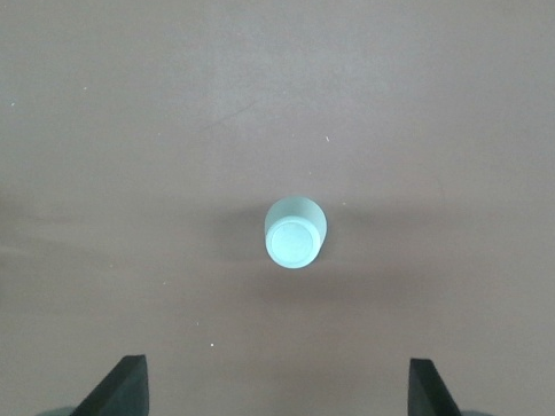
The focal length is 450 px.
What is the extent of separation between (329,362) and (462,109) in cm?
35.5

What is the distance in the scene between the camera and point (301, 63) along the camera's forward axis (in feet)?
1.667

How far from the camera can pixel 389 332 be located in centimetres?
55.6

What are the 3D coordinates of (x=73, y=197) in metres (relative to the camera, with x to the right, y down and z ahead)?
(-0.245, -0.013, 0.555)

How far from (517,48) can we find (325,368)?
45.3 centimetres

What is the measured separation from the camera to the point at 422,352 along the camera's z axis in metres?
0.557

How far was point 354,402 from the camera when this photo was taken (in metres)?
0.575

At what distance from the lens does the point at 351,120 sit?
0.515 m

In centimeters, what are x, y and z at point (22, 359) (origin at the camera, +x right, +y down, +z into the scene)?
(-32.9, 19.6, 59.7)

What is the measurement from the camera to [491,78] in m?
0.494

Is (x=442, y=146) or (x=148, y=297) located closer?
(x=442, y=146)

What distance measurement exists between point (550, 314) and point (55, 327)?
632 mm

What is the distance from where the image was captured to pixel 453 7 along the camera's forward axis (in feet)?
1.590

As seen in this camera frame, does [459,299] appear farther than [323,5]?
Yes

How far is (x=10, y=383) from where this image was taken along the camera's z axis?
604 mm

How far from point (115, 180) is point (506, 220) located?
476 millimetres

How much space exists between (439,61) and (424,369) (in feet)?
1.466

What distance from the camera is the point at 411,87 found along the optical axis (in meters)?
0.503

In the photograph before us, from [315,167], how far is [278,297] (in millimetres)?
169

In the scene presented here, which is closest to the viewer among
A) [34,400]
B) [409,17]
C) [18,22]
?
[409,17]

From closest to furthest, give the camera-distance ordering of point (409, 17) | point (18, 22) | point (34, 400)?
point (409, 17)
point (18, 22)
point (34, 400)

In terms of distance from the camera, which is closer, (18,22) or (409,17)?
(409,17)

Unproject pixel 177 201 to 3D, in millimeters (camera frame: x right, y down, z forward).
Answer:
(-120, -8, 546)
